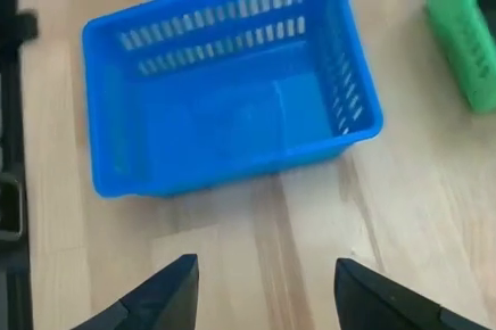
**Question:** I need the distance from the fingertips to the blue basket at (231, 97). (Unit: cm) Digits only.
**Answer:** 17.3

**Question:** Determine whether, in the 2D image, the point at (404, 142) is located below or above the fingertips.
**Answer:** above

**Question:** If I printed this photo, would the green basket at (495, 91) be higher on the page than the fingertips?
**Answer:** yes

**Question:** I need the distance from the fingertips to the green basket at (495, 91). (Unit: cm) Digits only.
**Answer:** 16.1

